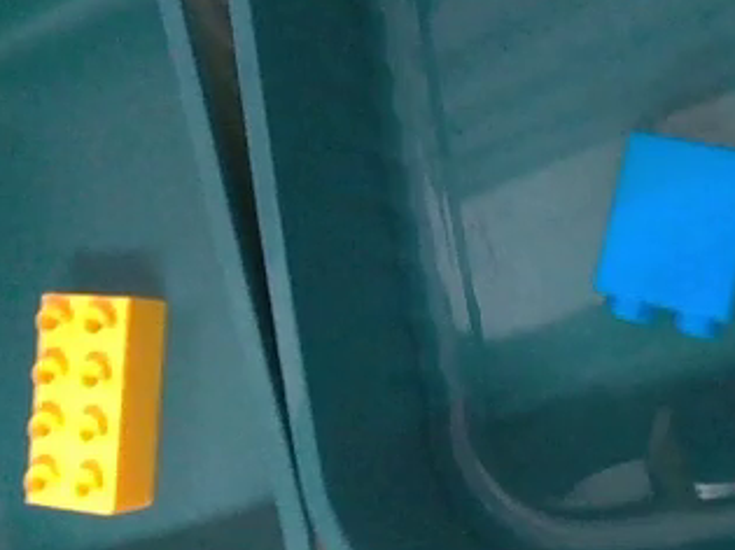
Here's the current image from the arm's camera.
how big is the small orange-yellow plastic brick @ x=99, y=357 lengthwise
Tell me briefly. My estimate is 0.064 metres.
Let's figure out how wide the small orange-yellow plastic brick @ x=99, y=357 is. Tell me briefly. About 0.037 metres across.
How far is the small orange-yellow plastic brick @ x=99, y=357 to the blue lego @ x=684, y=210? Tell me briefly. Straight line: 0.175 metres.
